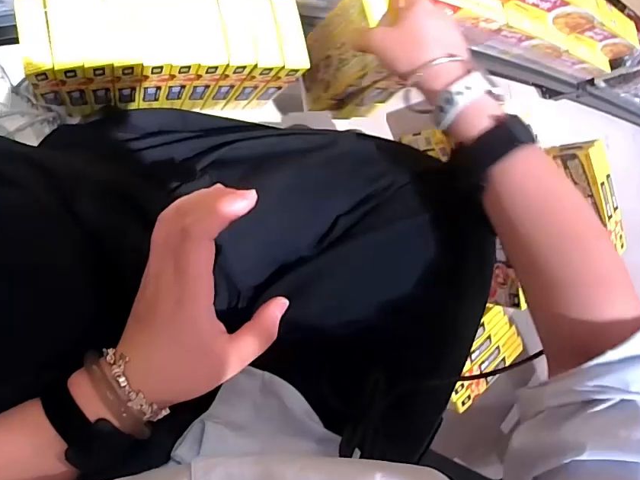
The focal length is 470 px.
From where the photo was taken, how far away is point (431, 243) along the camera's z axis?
354mm

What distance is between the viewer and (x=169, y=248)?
24.2 centimetres

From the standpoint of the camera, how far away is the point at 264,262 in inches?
15.60

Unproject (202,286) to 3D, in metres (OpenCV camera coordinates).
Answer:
(-0.062, 0.025, 0.239)

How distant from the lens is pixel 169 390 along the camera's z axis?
0.245 meters

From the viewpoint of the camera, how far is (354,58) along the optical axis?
389 mm

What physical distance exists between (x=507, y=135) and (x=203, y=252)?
20.3cm

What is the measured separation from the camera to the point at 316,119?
569 millimetres

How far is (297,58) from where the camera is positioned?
0.397 m

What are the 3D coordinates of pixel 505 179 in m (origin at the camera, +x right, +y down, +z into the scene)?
(0.119, -0.038, 0.278)

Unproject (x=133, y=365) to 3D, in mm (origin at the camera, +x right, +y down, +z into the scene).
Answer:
(-103, 71, 240)

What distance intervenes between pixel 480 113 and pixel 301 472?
0.788 feet

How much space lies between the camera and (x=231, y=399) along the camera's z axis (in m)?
0.368

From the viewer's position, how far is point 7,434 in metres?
0.211
